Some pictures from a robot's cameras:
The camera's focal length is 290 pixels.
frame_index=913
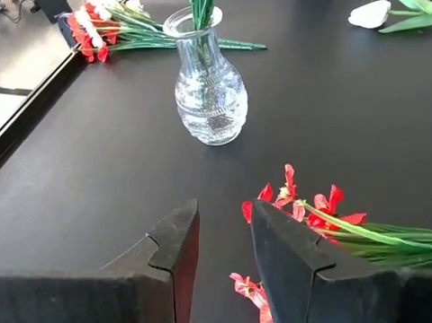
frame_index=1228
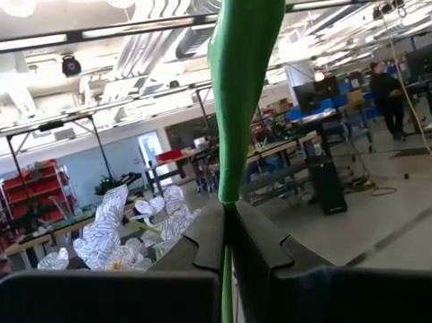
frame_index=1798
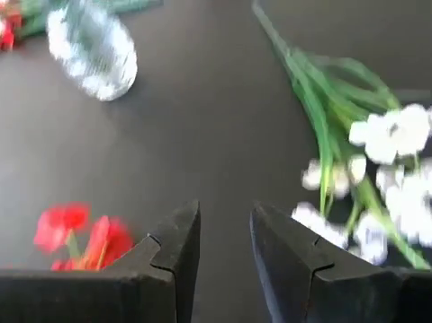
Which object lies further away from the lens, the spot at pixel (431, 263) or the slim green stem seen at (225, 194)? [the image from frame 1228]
The spot at pixel (431, 263)
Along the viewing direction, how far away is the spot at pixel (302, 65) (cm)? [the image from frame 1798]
About 26 centimetres
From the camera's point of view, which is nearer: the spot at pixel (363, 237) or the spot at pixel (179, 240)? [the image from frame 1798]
The spot at pixel (179, 240)
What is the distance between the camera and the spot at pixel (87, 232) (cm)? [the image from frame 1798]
About 22 centimetres
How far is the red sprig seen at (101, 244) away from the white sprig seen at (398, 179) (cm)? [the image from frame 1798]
About 20 centimetres
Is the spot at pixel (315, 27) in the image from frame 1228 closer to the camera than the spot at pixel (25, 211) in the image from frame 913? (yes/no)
No
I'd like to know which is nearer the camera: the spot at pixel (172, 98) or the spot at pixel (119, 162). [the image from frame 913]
The spot at pixel (119, 162)
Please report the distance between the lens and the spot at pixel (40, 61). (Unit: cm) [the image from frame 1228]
About 373 centimetres
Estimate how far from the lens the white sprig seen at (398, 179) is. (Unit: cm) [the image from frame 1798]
About 18 centimetres
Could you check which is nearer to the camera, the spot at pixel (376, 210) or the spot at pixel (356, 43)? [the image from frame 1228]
The spot at pixel (376, 210)
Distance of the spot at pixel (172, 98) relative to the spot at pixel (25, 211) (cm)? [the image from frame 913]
About 22 centimetres
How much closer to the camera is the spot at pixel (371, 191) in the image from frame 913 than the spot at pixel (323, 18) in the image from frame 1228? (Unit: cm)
446 centimetres
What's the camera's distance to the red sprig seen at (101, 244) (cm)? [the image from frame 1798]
About 20 centimetres
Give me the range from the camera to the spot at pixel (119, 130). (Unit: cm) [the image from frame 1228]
About 454 centimetres
